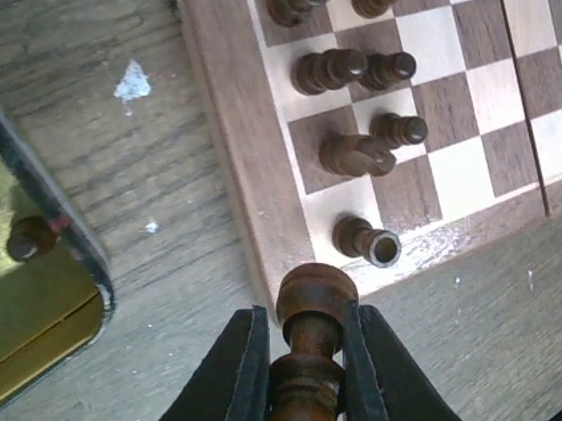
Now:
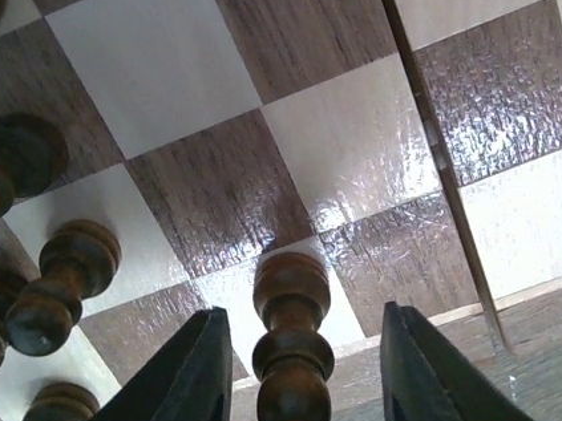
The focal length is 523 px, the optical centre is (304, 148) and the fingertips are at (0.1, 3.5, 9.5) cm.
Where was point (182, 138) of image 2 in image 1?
[435, 79]
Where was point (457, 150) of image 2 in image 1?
[530, 102]
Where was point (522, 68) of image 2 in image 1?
[550, 71]
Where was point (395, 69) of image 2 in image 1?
[510, 64]
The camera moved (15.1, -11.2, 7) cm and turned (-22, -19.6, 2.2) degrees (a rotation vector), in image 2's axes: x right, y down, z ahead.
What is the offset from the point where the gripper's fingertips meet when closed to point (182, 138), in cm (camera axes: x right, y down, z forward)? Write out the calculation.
Match in image 1: (435, 79)
Lens distortion: small
Without the rotation = (435, 79) rotated by (22, 19.6, -2.2) degrees = (688, -198)
Disparity in x = 688 - 182 = 506 px
Pixels from centre = 688 - 304 = 384 px
Depth = (focal length * move right - pixels from centre * move ahead) / disparity = (523 * 15.1 - 384 * 7) / 506 = (7897.3 - 2688) / 506 = 5209.3 / 506 = 10.3 cm
Right of the camera = (x - centre x) * depth / focal length = (182 - 304) * 10.3 / 523 = -2.4 cm
Down from the camera = (y - centre y) * depth / focal length = (138 - 148) * 10.3 / 523 = -0.2 cm
From the fingertips = (right, down, depth) - fingertips = (-2.4, -0.2, 10.3) - (0.1, 3.5, 9.5) = (-2.5, -3.7, 0.8) cm
Between the fingers? no
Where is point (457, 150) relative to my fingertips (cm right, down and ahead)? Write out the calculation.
Match in image 1: (530, 102)
Lens distortion: small
Without the rotation = (530, 102) rotated by (22, 19.6, -2.2) degrees = (845, -186)
Disparity in x = 845 - 457 = 388 px
Pixels from centre = 845 - 304 = 541 px
Depth = (focal length * move right - pixels from centre * move ahead) / disparity = (523 * 15.1 - 541 * 7) / 388 = (7897.3 - 3787) / 388 = 4110.3 / 388 = 10.6 cm
Right of the camera = (x - centre x) * depth / focal length = (457 - 304) * 10.6 / 523 = 3.1 cm
Down from the camera = (y - centre y) * depth / focal length = (150 - 148) * 10.6 / 523 = 0.0 cm
From the fingertips = (right, down, depth) - fingertips = (3.1, 0.0, 10.6) - (0.1, 3.5, 9.5) = (3.0, -3.5, 1.1) cm
Between the fingers? no
